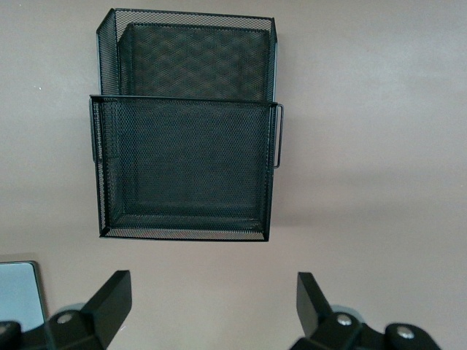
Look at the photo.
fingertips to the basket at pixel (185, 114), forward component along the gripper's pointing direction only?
371 millimeters ahead.
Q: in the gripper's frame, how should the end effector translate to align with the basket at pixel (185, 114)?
The offset is 76 millimeters to the left and 130 millimeters up.
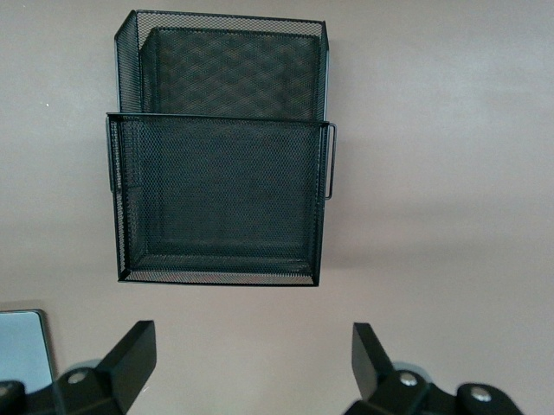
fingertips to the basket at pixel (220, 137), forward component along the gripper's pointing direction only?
371 millimeters ahead.
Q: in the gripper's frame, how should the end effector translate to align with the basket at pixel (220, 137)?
The offset is 76 millimeters to the left and 127 millimeters up.
